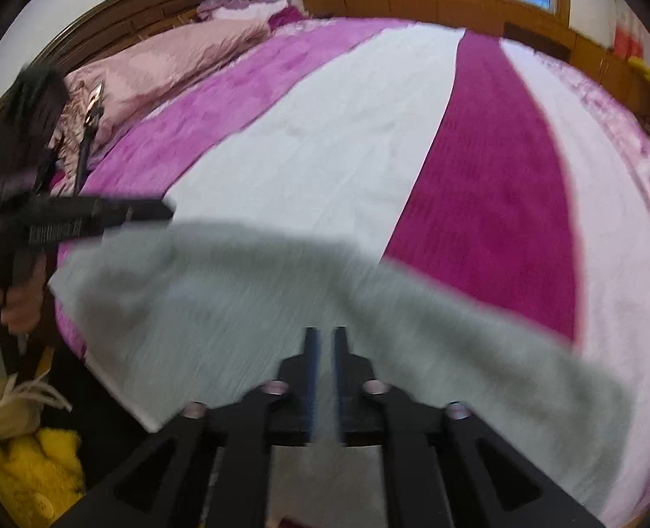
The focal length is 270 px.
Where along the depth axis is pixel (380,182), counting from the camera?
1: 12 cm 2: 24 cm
2
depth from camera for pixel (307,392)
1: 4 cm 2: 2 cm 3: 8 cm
3
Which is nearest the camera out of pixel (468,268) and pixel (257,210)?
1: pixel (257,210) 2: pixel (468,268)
2
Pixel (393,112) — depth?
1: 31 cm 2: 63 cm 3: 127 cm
1
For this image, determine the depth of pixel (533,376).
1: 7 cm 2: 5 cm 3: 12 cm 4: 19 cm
3
